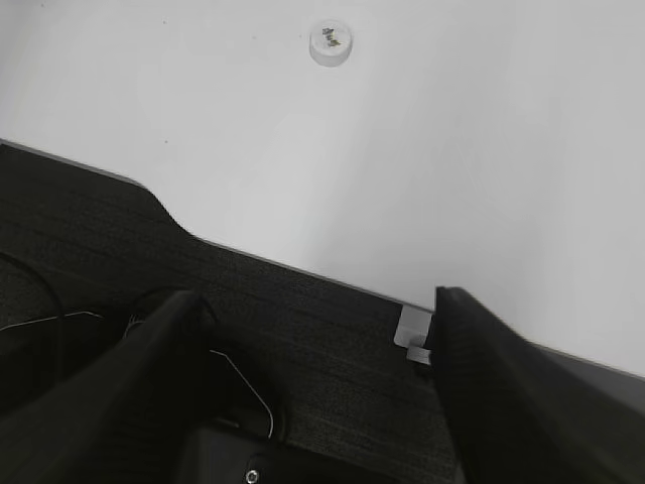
Question: Camera distance of the spot at (129, 207), in millimetres? No need to be exact.
Answer: 1156

Question: Could you estimate how far the spot at (530, 197) is from the camera, in millimetres? No need to be exact.
Answer: 332

Question: Depth of the spot at (410, 278) from the viewer, in millimetres? No need to be exact.
Answer: 318

Question: Between the spot at (474, 200) and the spot at (408, 360), what's closest to the camera?
Answer: spot at (474, 200)

Question: So is the spot at (178, 280) further from the camera than 3000 millimeters, would you say? (Y/N)
Answer: N.

Question: what is distance of the spot at (100, 243) to the camera
I need it in millimetres. No need to be exact.
Answer: 1139

